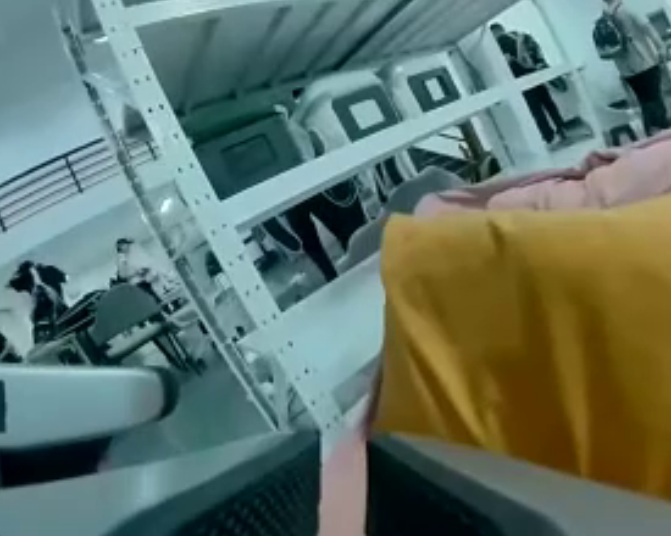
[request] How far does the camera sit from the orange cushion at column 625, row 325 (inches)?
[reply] approximately 9.7 in
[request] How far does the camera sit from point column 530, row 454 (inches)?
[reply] approximately 12.3 in
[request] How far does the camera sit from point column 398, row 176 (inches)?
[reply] approximately 68.9 in
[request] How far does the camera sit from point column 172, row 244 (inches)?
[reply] approximately 42.4 in
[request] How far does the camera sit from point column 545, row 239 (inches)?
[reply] approximately 12.3 in
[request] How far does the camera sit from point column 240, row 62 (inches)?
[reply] approximately 39.5 in
